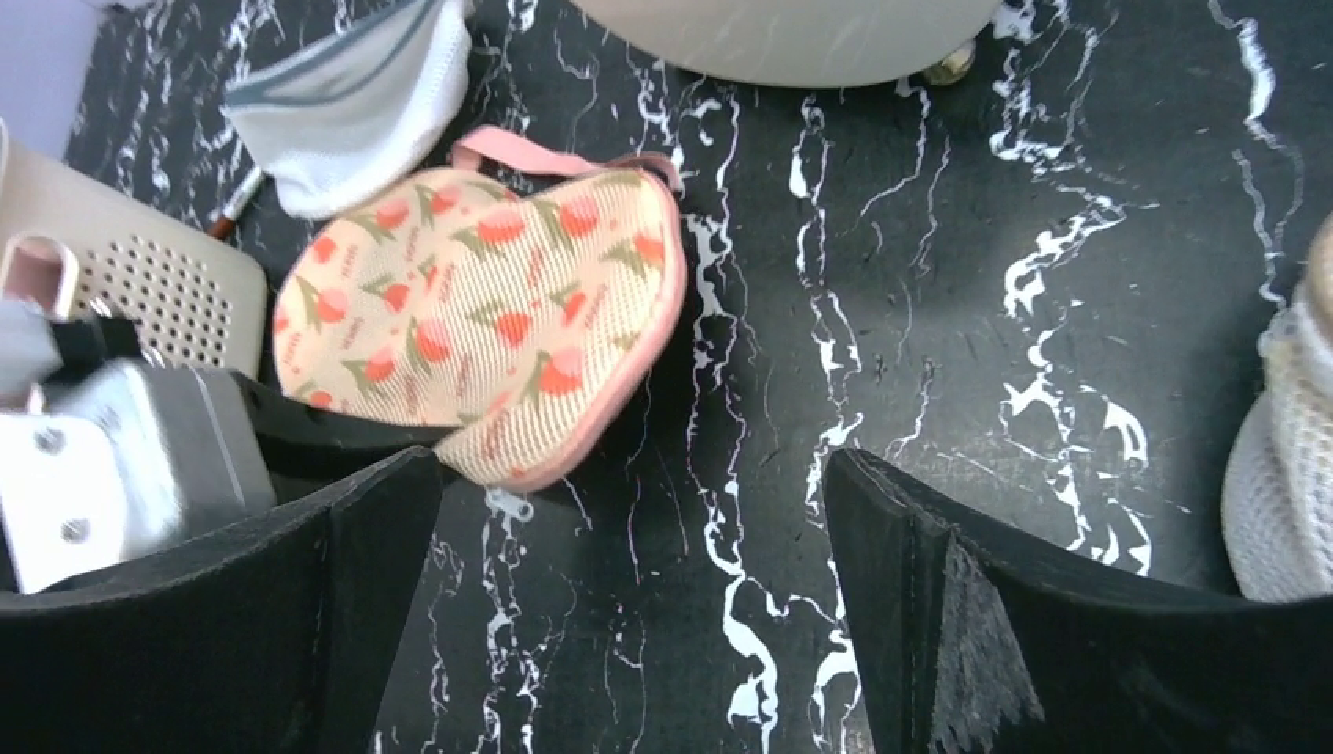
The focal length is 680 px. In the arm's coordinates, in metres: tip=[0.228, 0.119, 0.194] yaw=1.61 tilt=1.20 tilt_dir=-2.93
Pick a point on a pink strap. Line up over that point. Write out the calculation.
Pink strap: pixel (497, 145)
Going straight down, the gripper lands at: (810, 523)
Offset right in the image ≈ -0.184 m
Offset up in the image ≈ 0.249 m
Image right, in the arm's axes = (cos(yaw), sin(yaw)) = (cos(1.61), sin(1.61)) = (-0.039, 0.999)
Image up, in the arm's axes = (-sin(yaw), cos(yaw)) = (-0.999, -0.039)
Move = offset right × image right + offset up × image up = -0.184 × (-0.039, 0.999) + 0.249 × (-0.999, -0.039) = (-0.242, -0.194) m
Target = tip + move = (0.228, 0.119) + (-0.242, -0.194) = (-0.014, -0.075) m
Distance to move = √((-0.242)² + (-0.194)²) = 0.310 m
Lined up before moving (within 0.02 m)? 0.310 ≥ 0.02, so no
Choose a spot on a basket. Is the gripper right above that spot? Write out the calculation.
Basket: pixel (187, 286)
Going straight down, the gripper lands at: (810, 523)
Offset right in the image ≈ -0.379 m
Offset up in the image ≈ 0.162 m
Image right, in the arm's axes = (cos(yaw), sin(yaw)) = (cos(1.61), sin(1.61)) = (-0.039, 0.999)
Image up, in the arm's axes = (-sin(yaw), cos(yaw)) = (-0.999, -0.039)
Move = offset right × image right + offset up × image up = -0.379 × (-0.039, 0.999) + 0.162 × (-0.999, -0.039) = (-0.147, -0.385) m
Target = tip + move = (0.228, 0.119) + (-0.147, -0.385) = (0.081, -0.266) m
Distance to move = √((-0.147)² + (-0.385)²) = 0.412 m
Lined up (within 0.02 m)? 0.412 ≥ 0.02, so no
